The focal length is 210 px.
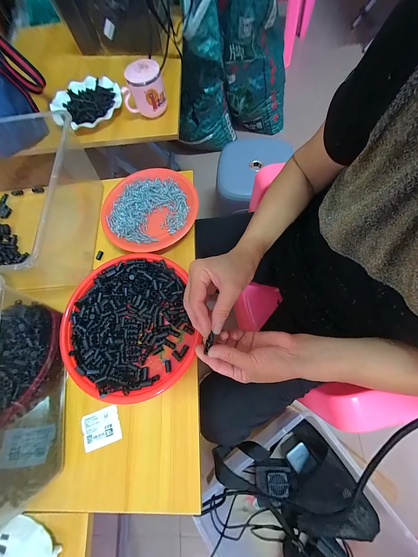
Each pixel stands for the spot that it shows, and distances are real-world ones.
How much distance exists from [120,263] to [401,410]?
49.0cm

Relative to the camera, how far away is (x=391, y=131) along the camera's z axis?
204 millimetres

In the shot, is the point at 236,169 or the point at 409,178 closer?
the point at 409,178

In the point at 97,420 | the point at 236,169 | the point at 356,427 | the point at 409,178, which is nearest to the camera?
the point at 409,178

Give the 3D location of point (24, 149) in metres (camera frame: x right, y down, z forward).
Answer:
(-0.495, -0.348, 0.574)

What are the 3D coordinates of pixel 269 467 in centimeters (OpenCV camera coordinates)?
(13.5, 42.5, 47.8)

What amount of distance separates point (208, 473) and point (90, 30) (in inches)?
53.14

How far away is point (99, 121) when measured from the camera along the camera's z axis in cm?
54.8

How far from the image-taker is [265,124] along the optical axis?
112.0cm

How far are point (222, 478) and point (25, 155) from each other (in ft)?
2.970

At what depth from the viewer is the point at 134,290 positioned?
0.379 m

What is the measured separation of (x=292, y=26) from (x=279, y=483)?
188.4 cm

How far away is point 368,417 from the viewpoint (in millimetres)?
305

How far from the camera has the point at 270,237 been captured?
32.1 centimetres

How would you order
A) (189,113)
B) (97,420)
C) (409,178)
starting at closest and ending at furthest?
(409,178) → (97,420) → (189,113)

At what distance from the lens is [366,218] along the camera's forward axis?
9.51 inches

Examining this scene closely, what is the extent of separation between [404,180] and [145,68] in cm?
57.5

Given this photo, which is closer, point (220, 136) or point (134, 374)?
point (134, 374)

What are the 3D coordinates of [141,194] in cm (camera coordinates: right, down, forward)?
(-14.3, -17.8, 45.2)

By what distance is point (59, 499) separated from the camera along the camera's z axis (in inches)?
12.20

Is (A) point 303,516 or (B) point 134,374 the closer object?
(B) point 134,374

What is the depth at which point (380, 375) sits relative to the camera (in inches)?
10.89

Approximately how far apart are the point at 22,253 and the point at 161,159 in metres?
0.883
